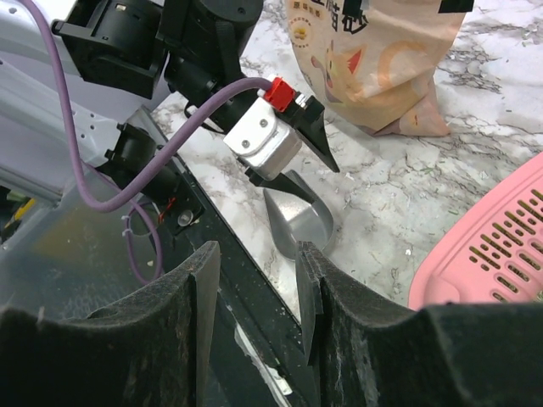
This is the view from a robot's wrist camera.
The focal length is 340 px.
(1) What's the depth of pixel (x=147, y=298) in this frame, in inches? Just the number.
Solution: 3.3
(2) Is pixel (x=63, y=140) or is pixel (x=348, y=381) the farther one from the camera?
Solution: pixel (x=63, y=140)
(3) is the camera less than 2 inches away from pixel (x=211, y=285)
Solution: No
